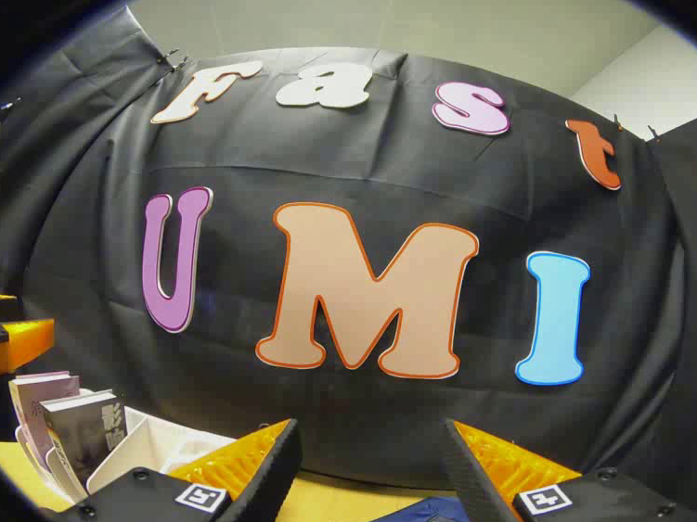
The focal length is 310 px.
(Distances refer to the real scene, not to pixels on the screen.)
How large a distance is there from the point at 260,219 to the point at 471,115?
0.531 meters

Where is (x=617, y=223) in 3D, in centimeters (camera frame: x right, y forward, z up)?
(61.6, 47.4, 12.8)

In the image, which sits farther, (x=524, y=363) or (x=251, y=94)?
(x=251, y=94)

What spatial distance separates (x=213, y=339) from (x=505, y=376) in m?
0.559

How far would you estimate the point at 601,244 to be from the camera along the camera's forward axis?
47.2cm

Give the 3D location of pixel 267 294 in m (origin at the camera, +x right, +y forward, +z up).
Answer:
(-0.145, 0.513, -0.065)

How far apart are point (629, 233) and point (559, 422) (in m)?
0.532

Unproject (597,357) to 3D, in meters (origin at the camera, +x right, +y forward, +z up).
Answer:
(0.521, 0.427, -0.214)

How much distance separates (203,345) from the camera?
502mm

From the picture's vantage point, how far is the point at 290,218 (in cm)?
52.9

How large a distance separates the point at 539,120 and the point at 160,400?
1159 mm

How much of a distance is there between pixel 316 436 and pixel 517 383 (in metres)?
0.411

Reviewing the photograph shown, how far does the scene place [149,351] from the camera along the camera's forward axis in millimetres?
502

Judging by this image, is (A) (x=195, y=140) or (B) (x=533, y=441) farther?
(A) (x=195, y=140)

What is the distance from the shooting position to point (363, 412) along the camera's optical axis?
1.560 feet

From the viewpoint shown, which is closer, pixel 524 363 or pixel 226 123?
pixel 524 363

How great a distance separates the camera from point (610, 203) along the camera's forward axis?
48.5cm

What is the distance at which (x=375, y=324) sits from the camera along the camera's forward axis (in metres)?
0.484

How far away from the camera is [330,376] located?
487 mm

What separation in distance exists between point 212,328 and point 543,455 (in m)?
0.766

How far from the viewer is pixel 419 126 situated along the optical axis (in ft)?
1.873
